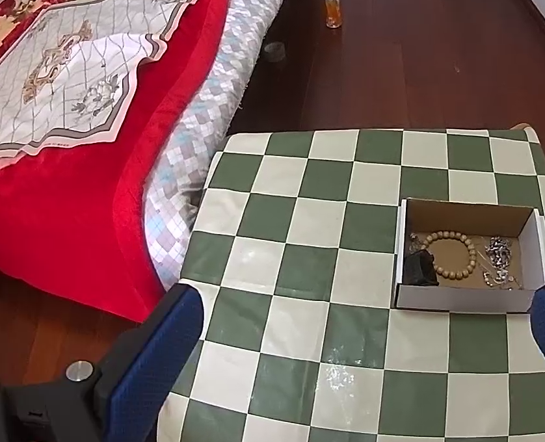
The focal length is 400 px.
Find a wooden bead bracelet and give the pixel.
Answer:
(449, 257)

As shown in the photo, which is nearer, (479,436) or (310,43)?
(479,436)

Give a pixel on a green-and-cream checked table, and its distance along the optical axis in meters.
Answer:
(296,249), 0.534 meters

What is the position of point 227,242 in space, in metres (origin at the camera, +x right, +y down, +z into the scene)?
(-0.063, 0.031, 0.561)

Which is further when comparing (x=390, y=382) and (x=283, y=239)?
(x=283, y=239)

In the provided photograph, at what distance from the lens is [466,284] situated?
45.3 centimetres

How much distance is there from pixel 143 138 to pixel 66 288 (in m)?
0.408

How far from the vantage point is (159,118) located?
2.203 feet

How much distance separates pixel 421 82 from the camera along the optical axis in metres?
1.313

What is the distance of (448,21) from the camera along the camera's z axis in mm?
1539

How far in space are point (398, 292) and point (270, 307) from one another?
16.1 cm

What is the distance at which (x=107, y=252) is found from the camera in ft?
2.037

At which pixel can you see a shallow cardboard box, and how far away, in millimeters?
[469, 301], 409 millimeters

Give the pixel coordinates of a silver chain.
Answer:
(501, 259)

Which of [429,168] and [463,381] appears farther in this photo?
[429,168]

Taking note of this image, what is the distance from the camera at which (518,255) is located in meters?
0.456

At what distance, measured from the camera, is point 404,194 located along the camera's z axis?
0.548 m

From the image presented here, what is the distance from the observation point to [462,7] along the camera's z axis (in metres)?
1.598

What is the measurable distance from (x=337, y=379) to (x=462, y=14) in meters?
1.816

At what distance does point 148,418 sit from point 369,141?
589 mm

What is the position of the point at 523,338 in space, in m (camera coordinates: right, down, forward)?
(0.289, 0.152, 0.397)
